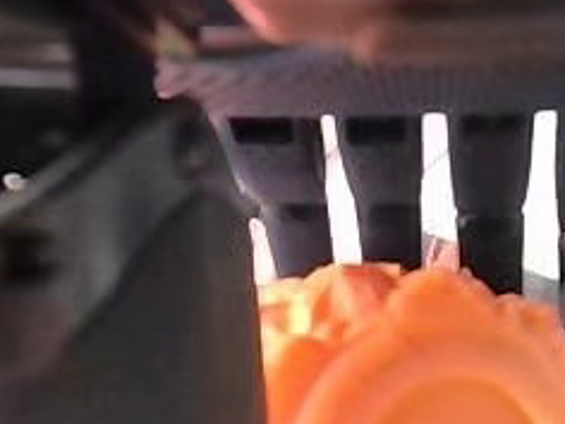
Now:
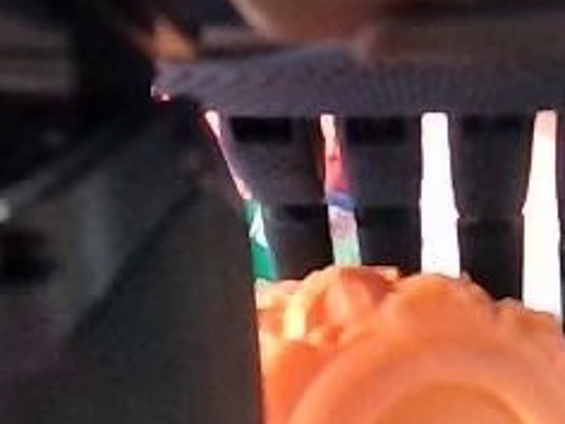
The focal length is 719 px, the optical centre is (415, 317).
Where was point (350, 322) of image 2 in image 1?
moved
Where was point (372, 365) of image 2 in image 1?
moved
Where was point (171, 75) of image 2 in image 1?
on the gripper
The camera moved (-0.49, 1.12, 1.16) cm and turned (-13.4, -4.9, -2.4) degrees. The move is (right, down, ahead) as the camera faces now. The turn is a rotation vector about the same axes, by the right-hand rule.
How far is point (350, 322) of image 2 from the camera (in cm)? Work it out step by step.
In image 1: it moved, so can't triangulate
Depth ~ 11.5 cm
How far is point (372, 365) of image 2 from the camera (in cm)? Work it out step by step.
In image 1: it moved, so can't triangulate
Depth ~ 11.3 cm
